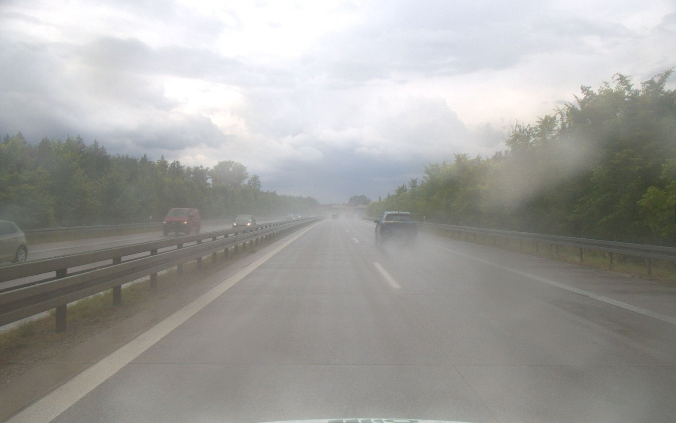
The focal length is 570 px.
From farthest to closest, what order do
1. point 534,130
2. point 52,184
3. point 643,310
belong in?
point 52,184, point 534,130, point 643,310

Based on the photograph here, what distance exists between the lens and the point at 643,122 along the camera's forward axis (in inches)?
812

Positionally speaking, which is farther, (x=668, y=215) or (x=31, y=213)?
(x=31, y=213)

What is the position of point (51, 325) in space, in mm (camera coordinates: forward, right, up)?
(8225, -4228, -1612)

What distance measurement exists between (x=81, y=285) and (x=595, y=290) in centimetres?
883

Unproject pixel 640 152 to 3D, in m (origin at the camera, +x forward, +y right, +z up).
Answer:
(21.31, 11.14, 2.00)

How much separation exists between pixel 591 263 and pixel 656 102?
291 inches

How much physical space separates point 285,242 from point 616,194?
1509cm

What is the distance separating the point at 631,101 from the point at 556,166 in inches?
273

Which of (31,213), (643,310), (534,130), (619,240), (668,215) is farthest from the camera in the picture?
(31,213)

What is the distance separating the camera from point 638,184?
20478 millimetres

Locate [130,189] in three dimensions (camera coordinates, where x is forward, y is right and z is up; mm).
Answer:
(51066, -19126, 1617)

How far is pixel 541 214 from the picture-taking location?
30.0 m

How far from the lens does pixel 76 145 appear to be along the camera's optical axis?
1633 inches

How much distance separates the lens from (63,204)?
4076 centimetres

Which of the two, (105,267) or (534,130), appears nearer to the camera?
(105,267)

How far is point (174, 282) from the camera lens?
1227 centimetres

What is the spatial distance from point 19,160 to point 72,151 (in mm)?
7662

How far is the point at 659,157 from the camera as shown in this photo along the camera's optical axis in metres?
19.5

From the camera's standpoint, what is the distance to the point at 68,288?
22.8 feet

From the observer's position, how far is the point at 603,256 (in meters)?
19.6

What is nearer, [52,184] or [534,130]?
[534,130]

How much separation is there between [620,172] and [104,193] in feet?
141
